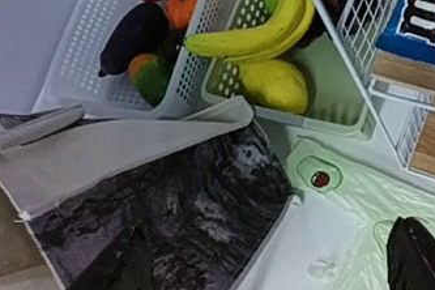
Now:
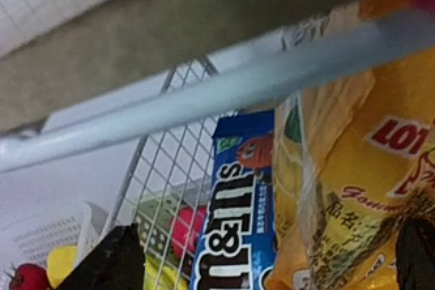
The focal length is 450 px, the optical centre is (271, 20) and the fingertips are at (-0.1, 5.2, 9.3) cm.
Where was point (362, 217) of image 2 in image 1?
out of view
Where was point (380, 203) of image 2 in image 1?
out of view
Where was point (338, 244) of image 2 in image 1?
out of view
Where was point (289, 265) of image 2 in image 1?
out of view
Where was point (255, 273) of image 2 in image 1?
out of view
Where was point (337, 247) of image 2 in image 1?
out of view
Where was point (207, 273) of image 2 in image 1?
[412, 4]
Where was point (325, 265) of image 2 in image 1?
out of view
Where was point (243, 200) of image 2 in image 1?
out of view
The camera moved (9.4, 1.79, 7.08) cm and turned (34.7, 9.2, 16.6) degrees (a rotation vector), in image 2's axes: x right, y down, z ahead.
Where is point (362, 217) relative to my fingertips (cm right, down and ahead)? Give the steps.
In image 1: out of view, so can't triangulate
Depth ≈ 9.5 cm
Right of the camera ≈ 2.1 cm
Down from the camera ≈ 4.5 cm
From the fingertips = (right, down, depth) - fingertips = (2.1, 4.5, 9.5) - (-0.1, 5.2, 9.3) = (2.2, -0.7, 0.2) cm
Would closing now pinch that exact spot? maybe
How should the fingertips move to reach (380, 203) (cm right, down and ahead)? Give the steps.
In image 1: out of view, so can't triangulate
Depth ≈ 9.1 cm
Right of the camera ≈ 2.4 cm
Down from the camera ≈ 4.0 cm
From the fingertips = (right, down, depth) - fingertips = (2.4, 4.0, 9.1) - (-0.1, 5.2, 9.3) = (2.5, -1.2, -0.2) cm
Would closing now pinch that exact spot? maybe
